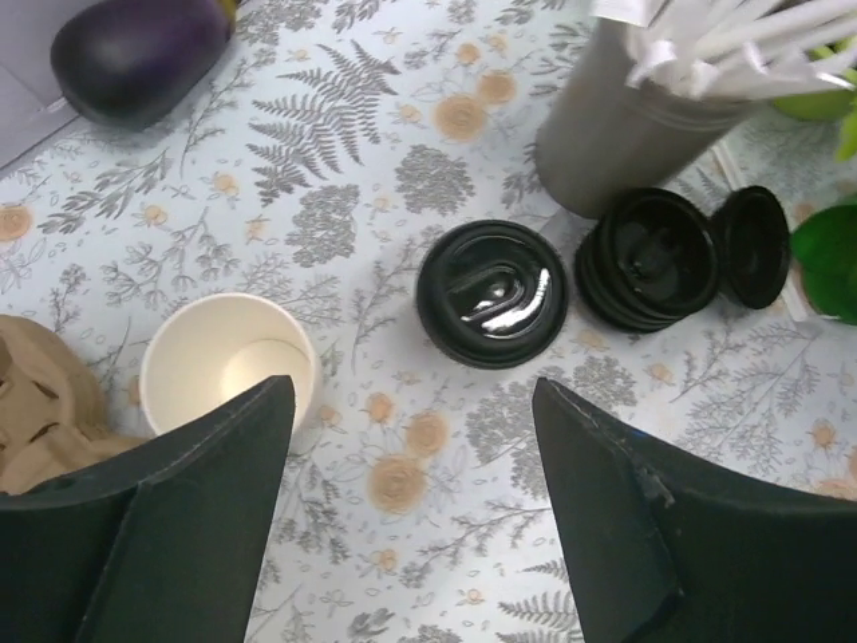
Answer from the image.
<question>Find the true width of the lid seen at 492,284. Answer in centimetres. Roughly is fine. Don't use digits.</question>
<answer>Eight centimetres</answer>
<question>Say the depth of the cup seen at 230,340. Answer in centimetres. Roughly is fine. Don't use digits.</question>
<answer>Thirty-four centimetres</answer>
